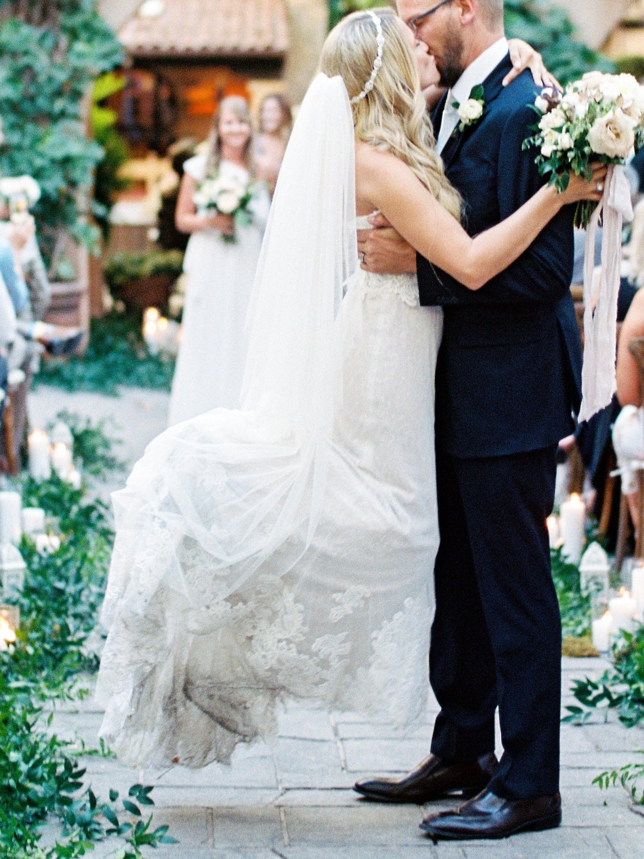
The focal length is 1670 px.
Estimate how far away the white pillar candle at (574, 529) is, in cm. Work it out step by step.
Endpoints: (574, 492), (574, 564)
True size ≈ 28.9 cm
Apparent size = 564 - 492 = 72 px
Depth = focal length * true size / apparent size = 1670 * 28.9 / 72 = 670.3 cm
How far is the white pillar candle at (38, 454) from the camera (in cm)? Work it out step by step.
Endpoints: (37, 428), (40, 480)
True size ≈ 25.0 cm
Apparent size = sqrt((40 - 37)^2 + (480 - 428)^2) = 52 px
Depth = focal length * true size / apparent size = 1670 * 25.0 / 52 = 802.9 cm
